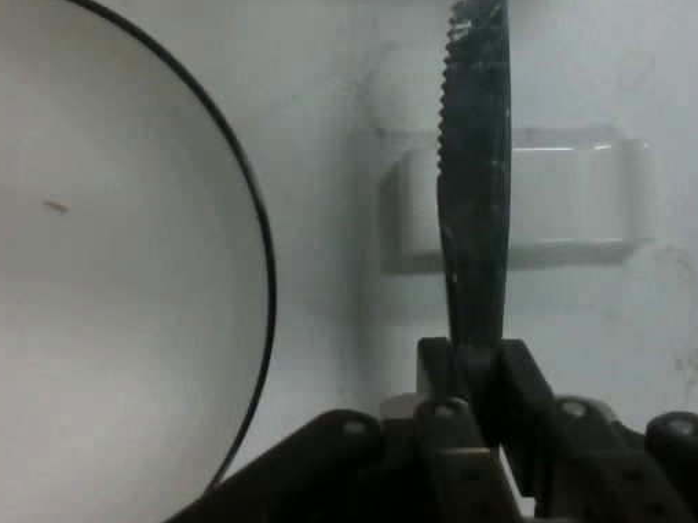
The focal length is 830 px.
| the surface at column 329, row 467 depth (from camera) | 4.9 inches. |
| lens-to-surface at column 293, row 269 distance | 9.6 inches. |
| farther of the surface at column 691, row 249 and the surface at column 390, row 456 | The surface at column 691, row 249. |
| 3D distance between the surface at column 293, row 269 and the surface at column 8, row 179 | 3.4 inches. |
